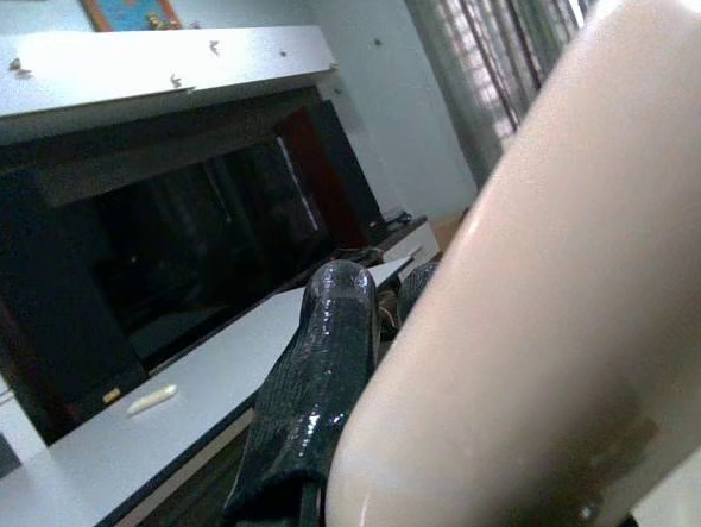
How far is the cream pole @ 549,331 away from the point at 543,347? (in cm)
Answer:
0.2 cm or so.
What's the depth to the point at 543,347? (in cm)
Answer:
6.1 cm.
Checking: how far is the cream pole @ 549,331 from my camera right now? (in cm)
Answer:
6.0 cm or so.
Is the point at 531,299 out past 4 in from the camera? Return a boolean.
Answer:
False
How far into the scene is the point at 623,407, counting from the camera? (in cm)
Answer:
6.2 cm or so.
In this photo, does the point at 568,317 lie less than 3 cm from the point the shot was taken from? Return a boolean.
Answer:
False
